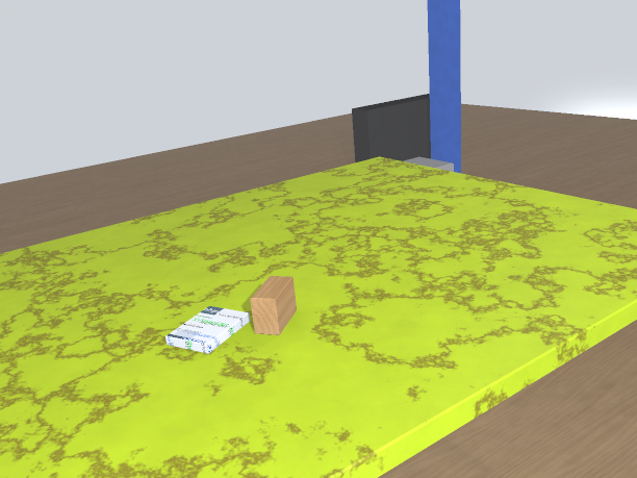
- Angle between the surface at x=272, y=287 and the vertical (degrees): 90
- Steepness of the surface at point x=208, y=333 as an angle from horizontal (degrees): 0
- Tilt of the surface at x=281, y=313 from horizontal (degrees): 89
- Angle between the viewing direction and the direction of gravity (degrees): 70
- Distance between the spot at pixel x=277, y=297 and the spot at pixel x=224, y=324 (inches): 3
